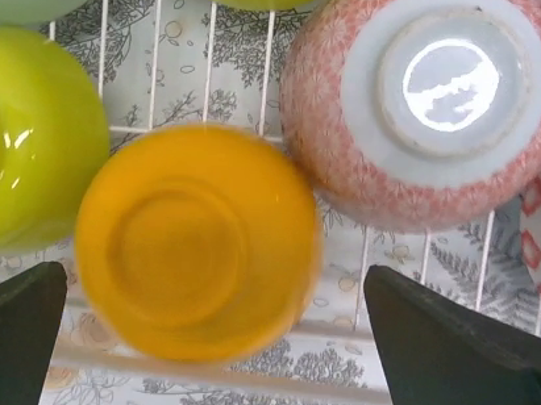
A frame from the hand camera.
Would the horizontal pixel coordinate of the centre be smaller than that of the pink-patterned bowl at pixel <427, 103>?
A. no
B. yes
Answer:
B
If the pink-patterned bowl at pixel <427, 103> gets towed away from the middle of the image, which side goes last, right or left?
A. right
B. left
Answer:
B
